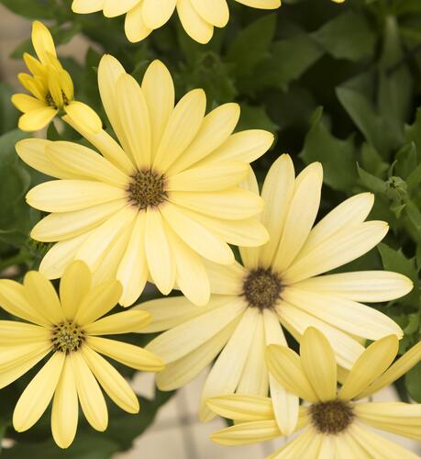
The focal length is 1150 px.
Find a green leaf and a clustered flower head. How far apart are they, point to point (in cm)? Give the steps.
Green leaf: pixel (330, 154), depth ≈ 30.7 cm
Clustered flower head: pixel (49, 88), depth ≈ 25.3 cm
Gap in the image plane ≈ 6.8 cm
Depth gap = 30.7 − 25.3 = 5.4 cm
Distance = √(gap in the image plane² + depth gap²) = √(6.8² + 5.4²) = 8.7 cm
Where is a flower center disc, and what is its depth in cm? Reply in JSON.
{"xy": [331, 416], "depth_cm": 28.2}
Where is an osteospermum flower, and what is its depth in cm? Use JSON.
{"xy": [279, 296], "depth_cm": 28.5}
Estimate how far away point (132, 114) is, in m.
0.258
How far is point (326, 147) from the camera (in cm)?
30.5
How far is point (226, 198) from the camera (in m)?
0.259
